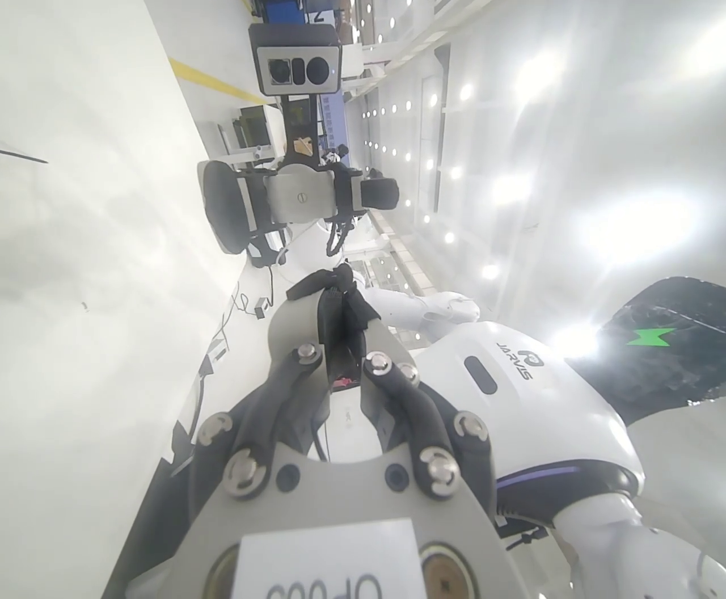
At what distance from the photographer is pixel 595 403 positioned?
1.197 ft

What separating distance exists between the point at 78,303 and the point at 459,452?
0.39m

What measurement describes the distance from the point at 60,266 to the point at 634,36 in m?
4.69

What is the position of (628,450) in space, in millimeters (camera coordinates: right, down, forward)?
(375, 206, 340)

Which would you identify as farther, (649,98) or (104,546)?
(649,98)

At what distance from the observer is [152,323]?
1.240 feet

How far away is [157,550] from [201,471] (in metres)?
0.71

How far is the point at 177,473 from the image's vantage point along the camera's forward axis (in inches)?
25.76

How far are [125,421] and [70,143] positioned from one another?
33.8 cm

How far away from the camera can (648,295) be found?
43.7cm

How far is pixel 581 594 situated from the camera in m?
0.30

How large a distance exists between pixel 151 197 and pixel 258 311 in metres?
2.33

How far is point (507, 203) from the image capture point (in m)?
4.10

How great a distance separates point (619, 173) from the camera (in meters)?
2.80

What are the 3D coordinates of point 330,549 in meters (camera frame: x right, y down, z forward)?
(-0.004, 0.047, 0.047)

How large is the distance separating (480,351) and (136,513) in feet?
1.69

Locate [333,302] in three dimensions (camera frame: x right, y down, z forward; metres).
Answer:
(-0.008, 0.003, 0.125)

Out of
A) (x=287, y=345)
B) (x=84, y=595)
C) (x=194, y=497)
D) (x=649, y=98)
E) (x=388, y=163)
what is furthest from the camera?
(x=388, y=163)

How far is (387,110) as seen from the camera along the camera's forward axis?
6283mm

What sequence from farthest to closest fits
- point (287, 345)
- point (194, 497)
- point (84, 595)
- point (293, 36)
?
point (84, 595), point (293, 36), point (287, 345), point (194, 497)

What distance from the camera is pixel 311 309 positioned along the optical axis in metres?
0.12

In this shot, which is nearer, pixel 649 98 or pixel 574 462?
pixel 574 462

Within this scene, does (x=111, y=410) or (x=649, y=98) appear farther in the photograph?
(x=649, y=98)
